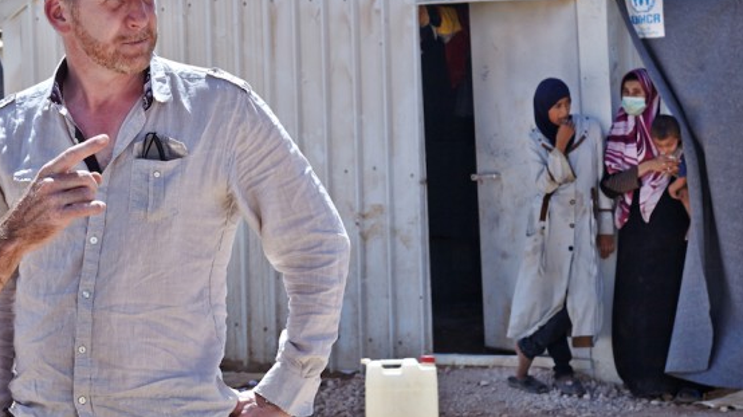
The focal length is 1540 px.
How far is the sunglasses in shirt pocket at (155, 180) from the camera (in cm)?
333.2
